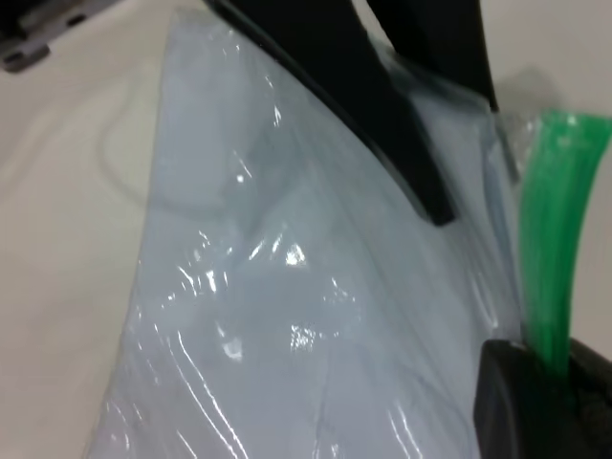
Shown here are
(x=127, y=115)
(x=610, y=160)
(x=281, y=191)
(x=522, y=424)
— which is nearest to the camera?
(x=522, y=424)

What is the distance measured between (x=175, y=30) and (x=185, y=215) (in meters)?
0.109

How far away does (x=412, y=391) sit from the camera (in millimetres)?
228

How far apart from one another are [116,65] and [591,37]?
240mm

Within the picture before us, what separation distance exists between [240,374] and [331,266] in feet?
0.204

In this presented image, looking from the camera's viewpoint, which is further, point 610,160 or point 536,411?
point 610,160

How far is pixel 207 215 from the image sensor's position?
0.285m

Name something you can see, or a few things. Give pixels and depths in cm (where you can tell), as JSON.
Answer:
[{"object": "bag", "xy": [287, 316], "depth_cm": 25.7}, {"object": "green zipper", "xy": [555, 239]}]

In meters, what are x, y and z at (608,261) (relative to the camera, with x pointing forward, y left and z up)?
(0.232, -0.121, -0.011)

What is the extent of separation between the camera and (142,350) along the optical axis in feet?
0.900

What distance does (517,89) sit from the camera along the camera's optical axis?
0.260m

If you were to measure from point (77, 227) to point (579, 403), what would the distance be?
0.866 feet

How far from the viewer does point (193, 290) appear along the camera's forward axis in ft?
0.905

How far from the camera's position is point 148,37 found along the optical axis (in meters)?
0.325

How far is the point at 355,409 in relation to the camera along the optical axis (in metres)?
0.234

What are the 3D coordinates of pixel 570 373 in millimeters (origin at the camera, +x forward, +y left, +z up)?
(110, -51, -26)

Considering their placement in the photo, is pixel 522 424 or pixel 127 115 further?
pixel 127 115

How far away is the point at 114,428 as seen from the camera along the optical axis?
0.270 metres
